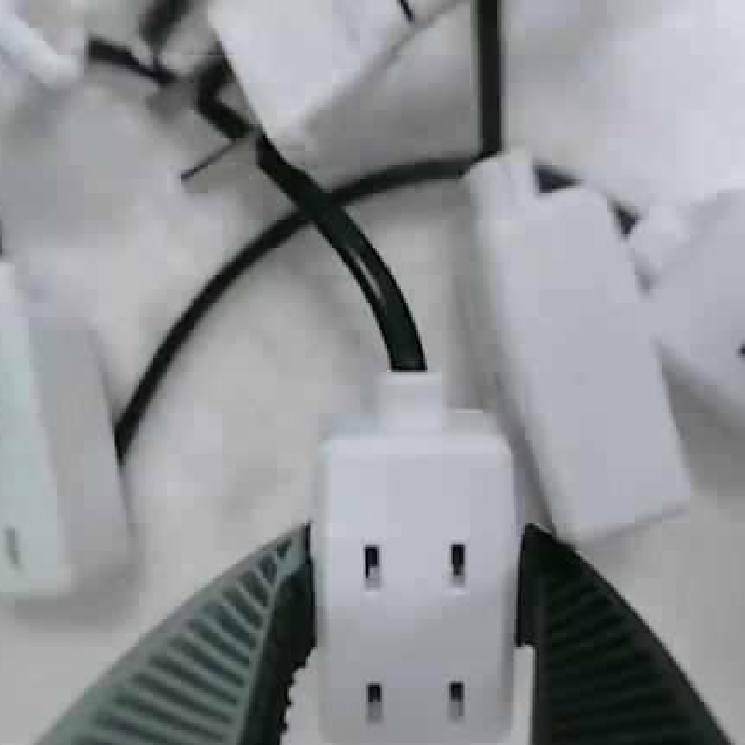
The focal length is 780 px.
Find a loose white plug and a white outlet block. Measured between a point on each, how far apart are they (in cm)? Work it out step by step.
Loose white plug: at (293, 71), depth ≈ 10.8 cm
White outlet block: at (413, 609), depth ≈ 10.9 cm
Offset across the image ≈ 7.6 cm
Depth offset = 10.9 - 10.8 = 0.1 cm
Straight-line distance = sqrt(offset across the image^2 + depth offset^2) = sqrt(7.6^2 + 0.1^2) = 7.6 cm
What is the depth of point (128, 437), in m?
0.135
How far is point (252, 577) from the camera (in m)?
0.112
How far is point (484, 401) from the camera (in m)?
0.132
